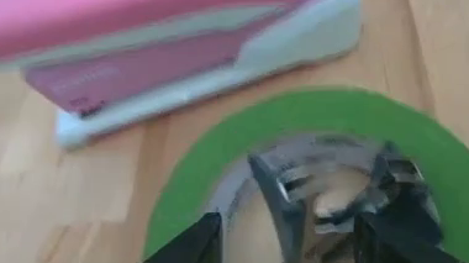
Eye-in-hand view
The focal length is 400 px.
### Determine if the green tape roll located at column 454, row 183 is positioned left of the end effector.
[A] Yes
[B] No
[B] No

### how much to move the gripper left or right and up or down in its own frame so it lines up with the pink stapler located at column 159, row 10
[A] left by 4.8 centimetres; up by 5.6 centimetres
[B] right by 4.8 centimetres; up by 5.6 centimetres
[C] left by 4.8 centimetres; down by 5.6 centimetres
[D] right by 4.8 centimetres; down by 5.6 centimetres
[A] left by 4.8 centimetres; up by 5.6 centimetres

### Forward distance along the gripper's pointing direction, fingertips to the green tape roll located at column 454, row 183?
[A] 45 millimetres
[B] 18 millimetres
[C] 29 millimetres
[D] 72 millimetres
[B] 18 millimetres

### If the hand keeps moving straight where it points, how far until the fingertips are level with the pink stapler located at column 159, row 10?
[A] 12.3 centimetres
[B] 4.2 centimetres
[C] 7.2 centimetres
[C] 7.2 centimetres

